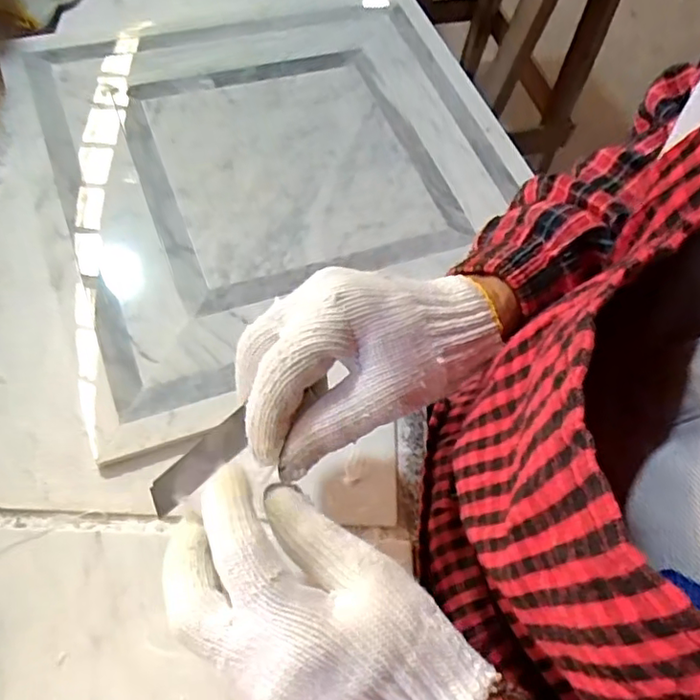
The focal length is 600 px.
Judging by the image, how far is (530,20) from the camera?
3.651 feet

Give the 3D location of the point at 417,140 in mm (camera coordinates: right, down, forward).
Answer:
(58, -179, 522)

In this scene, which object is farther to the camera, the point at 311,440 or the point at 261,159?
the point at 261,159

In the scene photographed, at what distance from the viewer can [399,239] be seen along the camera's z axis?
47.7cm

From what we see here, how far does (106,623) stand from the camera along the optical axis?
1.090 ft

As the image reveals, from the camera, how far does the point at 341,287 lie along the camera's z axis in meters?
0.27

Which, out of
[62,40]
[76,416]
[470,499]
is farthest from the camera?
[62,40]

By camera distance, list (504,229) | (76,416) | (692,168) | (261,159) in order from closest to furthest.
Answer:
(692,168), (504,229), (76,416), (261,159)

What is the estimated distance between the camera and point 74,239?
17.18 inches

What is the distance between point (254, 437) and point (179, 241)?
0.23m

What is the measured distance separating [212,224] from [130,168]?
0.285ft

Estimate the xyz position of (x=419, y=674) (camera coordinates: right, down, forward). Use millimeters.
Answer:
(27, 125, 232)

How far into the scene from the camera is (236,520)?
0.800ft

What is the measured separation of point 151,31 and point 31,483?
42.8cm

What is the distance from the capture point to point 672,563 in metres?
0.16

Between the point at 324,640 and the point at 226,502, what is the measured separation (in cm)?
6.7

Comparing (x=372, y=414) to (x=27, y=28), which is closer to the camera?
(x=372, y=414)

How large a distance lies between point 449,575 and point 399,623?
0.325 ft

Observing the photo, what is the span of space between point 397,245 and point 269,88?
191 millimetres

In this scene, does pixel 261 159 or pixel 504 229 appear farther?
pixel 261 159

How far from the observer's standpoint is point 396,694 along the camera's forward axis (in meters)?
0.23

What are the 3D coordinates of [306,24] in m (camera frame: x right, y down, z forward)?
(-0.041, -0.308, 0.578)

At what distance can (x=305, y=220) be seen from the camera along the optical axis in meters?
0.47
